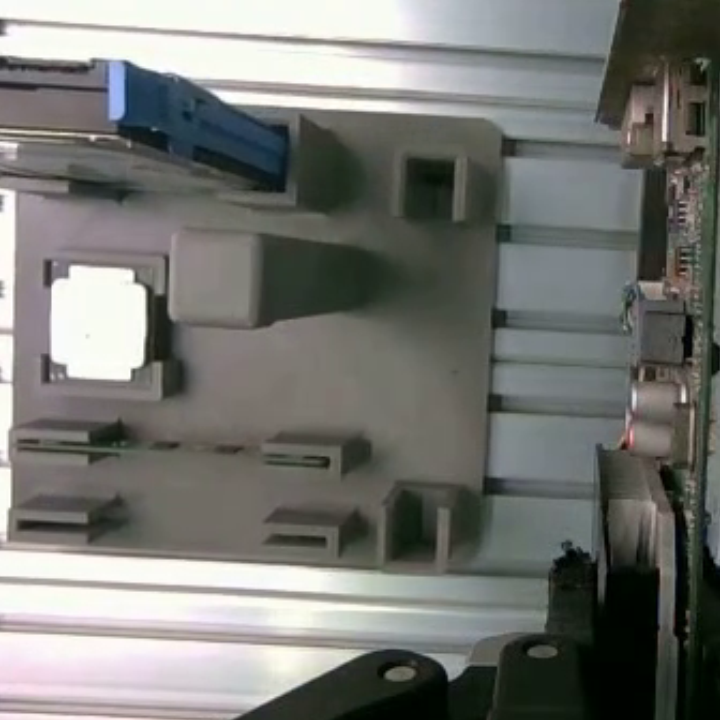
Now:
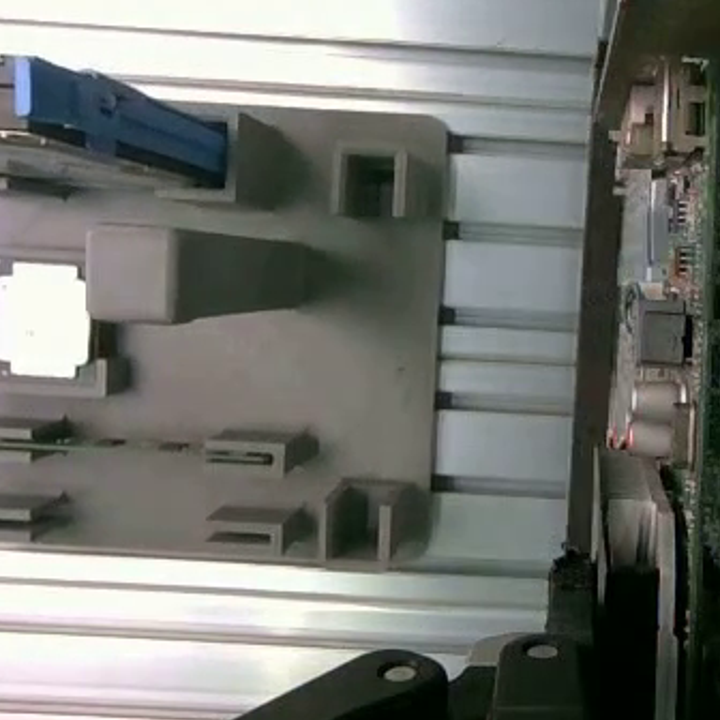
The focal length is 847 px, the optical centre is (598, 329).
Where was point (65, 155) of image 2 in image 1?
[142, 158]
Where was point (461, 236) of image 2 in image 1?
[514, 239]
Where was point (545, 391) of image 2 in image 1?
[597, 393]
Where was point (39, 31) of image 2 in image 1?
[94, 34]
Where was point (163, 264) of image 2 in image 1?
[249, 268]
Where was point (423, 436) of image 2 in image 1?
[476, 438]
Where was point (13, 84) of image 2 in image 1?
[107, 88]
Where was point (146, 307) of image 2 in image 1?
[231, 311]
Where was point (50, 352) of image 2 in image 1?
[106, 355]
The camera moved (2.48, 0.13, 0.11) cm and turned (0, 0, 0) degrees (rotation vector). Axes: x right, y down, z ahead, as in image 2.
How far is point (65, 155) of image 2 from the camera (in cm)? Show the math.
In image 1: (142, 158)
Lens distortion: too large to triangulate
Depth ≈ 26.2 cm
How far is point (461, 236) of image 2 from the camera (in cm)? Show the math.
In image 1: (514, 239)
Lens distortion: small
With the camera's turn undone = (514, 239) rotated by (0, 0, 0) degrees = (514, 239)
Disparity in x = 514 − 461 = 53 px
Pixels from centre = 514 − 598 = -84 px
Depth = (focal length × move right − pixels from centre × move ahead) / disparity = (847 × 2.48 − (-84) × 0.11) / 53 = (2100.56 − (-9.24)) / 53 = 2109.8 / 53 = 39.8 cm
